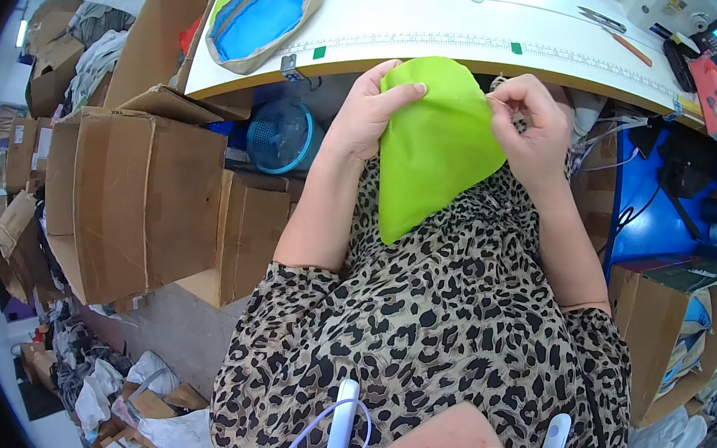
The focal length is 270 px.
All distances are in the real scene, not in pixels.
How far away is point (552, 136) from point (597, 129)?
54.3cm

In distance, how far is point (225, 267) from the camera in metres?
0.704

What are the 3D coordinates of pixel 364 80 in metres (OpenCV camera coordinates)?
(0.004, -0.139, 0.241)

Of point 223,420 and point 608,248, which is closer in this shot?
point 223,420

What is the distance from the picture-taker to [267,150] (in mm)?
983

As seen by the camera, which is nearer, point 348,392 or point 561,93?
point 348,392

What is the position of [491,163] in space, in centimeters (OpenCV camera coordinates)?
(15.6, -7.0, 28.9)

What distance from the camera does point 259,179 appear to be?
0.747m

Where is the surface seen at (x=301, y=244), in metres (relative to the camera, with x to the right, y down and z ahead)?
(-0.068, 0.024, 0.324)

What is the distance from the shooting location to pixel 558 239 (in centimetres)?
22.9

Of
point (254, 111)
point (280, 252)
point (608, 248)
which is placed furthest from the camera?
point (254, 111)

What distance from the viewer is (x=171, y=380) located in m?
1.548

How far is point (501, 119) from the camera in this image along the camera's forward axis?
193 mm

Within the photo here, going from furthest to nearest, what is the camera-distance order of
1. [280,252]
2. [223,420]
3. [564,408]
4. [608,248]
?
[608,248]
[280,252]
[223,420]
[564,408]

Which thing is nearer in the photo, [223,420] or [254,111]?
[223,420]

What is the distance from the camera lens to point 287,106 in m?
0.875

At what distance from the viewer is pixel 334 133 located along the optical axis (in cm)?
24.8

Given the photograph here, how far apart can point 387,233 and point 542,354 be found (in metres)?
0.235

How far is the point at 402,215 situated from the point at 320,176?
0.109 metres

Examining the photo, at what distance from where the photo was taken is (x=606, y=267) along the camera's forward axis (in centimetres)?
38.7

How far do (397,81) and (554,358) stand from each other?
11.37 inches

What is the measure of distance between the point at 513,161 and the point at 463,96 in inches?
3.08

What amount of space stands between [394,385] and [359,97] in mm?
244
